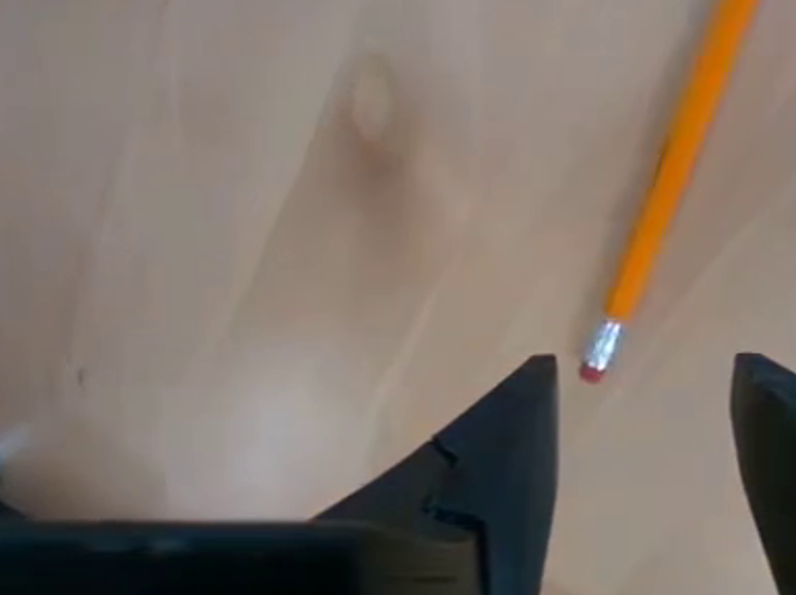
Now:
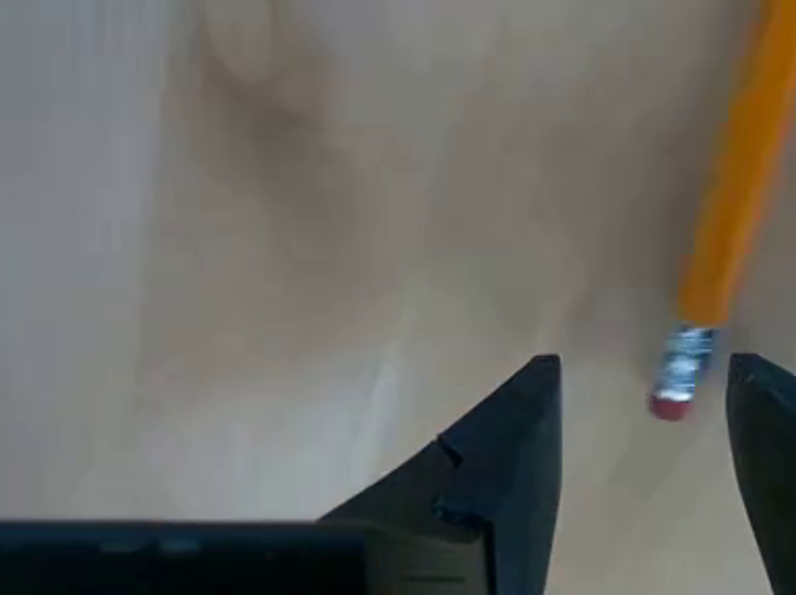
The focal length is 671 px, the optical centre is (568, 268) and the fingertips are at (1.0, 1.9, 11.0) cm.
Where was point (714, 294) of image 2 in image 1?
[628, 301]
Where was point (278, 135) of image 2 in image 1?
[379, 178]
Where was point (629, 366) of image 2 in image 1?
[568, 345]
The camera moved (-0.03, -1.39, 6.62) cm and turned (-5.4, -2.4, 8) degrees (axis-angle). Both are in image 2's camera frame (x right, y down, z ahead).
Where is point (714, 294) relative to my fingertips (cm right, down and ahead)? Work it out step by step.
In image 1: (628, 301)
Lens distortion: small
With the camera's turn undone = (628, 301) rotated by (5.4, 2.4, -8) degrees = (656, 227)
Disparity in y = 227 - 294 = -67 px
Pixels from centre = 227 - 268 = -41 px
Depth = (focal length * move down - pixels from centre * move ahead) / disparity = (671 * (-1.39) - (-41) * 6.62) / (-67) = (-932.69 - (-271.42)) / (-67) = -661.27 / (-67) = 9.9 cm
Right of the camera = (x - centre x) * depth / focal length = (714 - 568) * 9.9 / 671 = 2.2 cm
Down from the camera = (y - centre y) * depth / focal length = (294 - 268) * 9.9 / 671 = 0.4 cm
Offset = (right, down, depth) - fingertips = (2.2, 0.4, 9.9) - (1.0, 1.9, 11.0) = (1.2, -1.5, -1.1) cm
Between the fingers? maybe
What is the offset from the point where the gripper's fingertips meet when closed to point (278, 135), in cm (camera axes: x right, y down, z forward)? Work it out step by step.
In image 1: (379, 178)
Lens distortion: small
With the camera's turn undone = (379, 178) rotated by (5.4, 2.4, -8) degrees = (391, 140)
Disparity in x = 391 - 278 = 113 px
Pixels from centre = 391 - 568 = -177 px
Depth = (focal length * move right - pixels from centre * move ahead) / disparity = (671 * (-0.03) - (-177) * 6.62) / 113 = (-20.13 - (-1171.74)) / 113 = 1151.61 / 113 = 10.2 cm
Right of the camera = (x - centre x) * depth / focal length = (278 - 568) * 10.2 / 671 = -4.4 cm
Down from the camera = (y - centre y) * depth / focal length = (135 - 268) * 10.2 / 671 = -2.0 cm
Offset = (right, down, depth) - fingertips = (-4.4, -2.0, 10.2) - (1.0, 1.9, 11.0) = (-5.4, -3.9, -0.8) cm
Between the fingers? no
